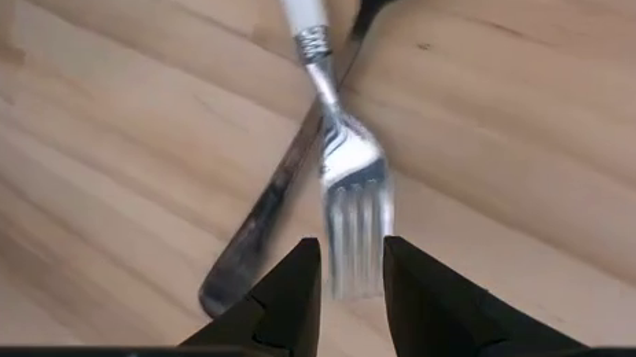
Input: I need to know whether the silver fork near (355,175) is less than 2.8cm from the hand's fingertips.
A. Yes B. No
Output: B
